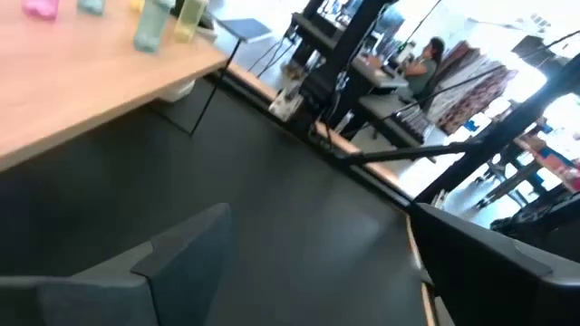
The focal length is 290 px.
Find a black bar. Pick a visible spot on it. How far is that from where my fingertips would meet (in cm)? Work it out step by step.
Where the fingertips would meet: at (319, 217), depth ≈ 11.0 cm
Black bar: at (415, 153), depth ≈ 66.2 cm
Ahead = object depth - fingertip depth = 66.2 - 11.0 = 55.2 cm
Right of the fingertips ≈ 26.8 cm
Down from the fingertips ≈ -4.7 cm
Total distance = sqrt(ahead^2 + right^2 + down^2) = sqrt(55.2^2 + 26.8^2 + (-4.7)^2) = 61.5 cm
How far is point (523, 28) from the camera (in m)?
3.859
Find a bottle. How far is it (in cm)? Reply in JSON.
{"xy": [149, 18], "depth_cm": 28.6}
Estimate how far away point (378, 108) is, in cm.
108.9
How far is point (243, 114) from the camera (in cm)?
63.0
